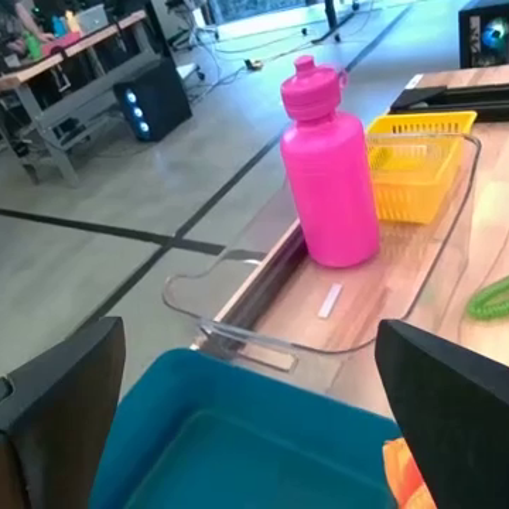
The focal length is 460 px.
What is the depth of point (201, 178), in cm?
288.2
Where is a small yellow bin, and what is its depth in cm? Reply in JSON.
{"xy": [414, 163], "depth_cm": 55.5}
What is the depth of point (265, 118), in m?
3.322
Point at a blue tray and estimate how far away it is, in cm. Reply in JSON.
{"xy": [229, 440], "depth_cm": 34.6}
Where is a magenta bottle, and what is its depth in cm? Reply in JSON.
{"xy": [323, 143], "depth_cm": 37.3}
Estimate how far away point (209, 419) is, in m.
0.366
